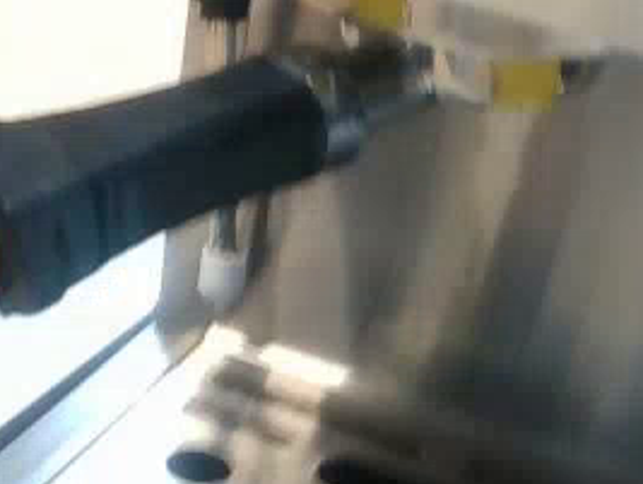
So which is further, pixel x=234, y=155 or pixel x=66, y=309?
Answer: pixel x=66, y=309
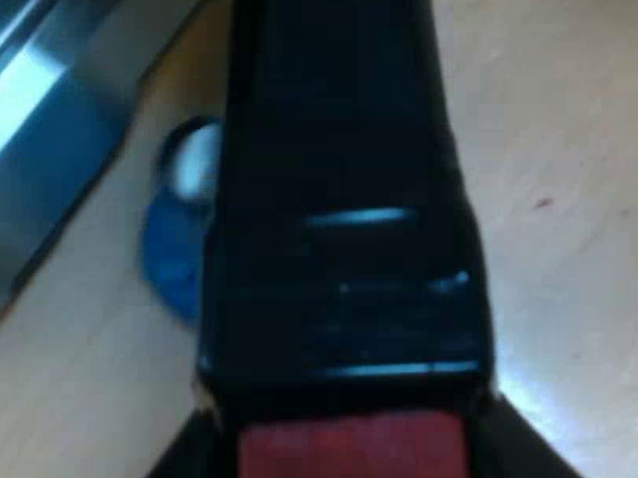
So which is further, pixel x=362, y=423 or pixel x=81, y=325?
Answer: pixel x=81, y=325
